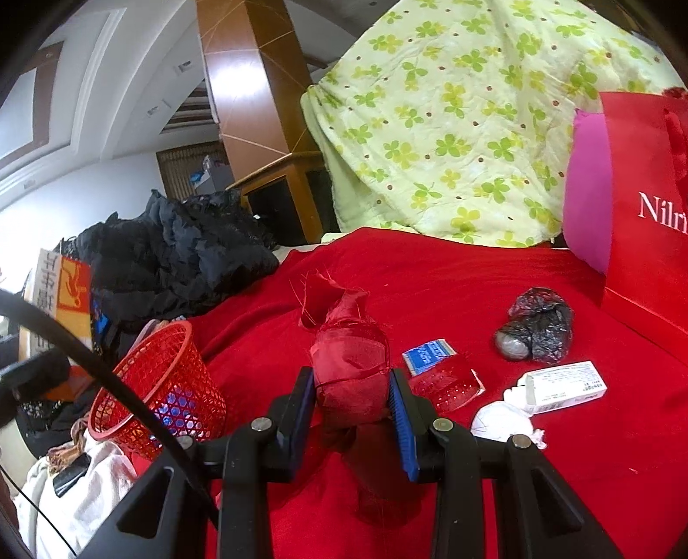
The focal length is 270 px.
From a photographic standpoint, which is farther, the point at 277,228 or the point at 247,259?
the point at 277,228

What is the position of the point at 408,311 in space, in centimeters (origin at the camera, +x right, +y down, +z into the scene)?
(11.8, 5.7, 47.4)

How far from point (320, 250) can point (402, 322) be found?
0.372 m

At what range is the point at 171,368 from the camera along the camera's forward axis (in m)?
0.238

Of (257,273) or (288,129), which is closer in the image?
(257,273)

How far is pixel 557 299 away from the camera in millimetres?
257

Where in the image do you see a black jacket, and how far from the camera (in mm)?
[170, 266], 704 mm

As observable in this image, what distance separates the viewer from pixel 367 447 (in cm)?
9.3

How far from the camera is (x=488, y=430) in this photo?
0.581ft

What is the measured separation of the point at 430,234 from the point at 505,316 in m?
0.513

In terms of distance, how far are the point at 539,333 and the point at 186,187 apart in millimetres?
5446

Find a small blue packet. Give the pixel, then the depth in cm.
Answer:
(429, 354), 29.1 cm

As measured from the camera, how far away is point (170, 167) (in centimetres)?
390.7

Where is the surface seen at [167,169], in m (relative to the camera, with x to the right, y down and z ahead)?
(-3.261, -2.114, 3.873)

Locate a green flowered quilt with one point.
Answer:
(466, 126)

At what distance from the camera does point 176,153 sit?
397.7 centimetres

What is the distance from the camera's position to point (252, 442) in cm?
6.5

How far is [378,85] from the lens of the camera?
2.895ft

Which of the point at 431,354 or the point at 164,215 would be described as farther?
the point at 164,215

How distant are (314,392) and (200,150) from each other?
584.8 cm

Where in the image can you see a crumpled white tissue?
(501, 424)

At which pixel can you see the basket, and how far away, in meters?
[162, 387], 0.224 meters

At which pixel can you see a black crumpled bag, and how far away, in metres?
[538,324], 0.251 metres
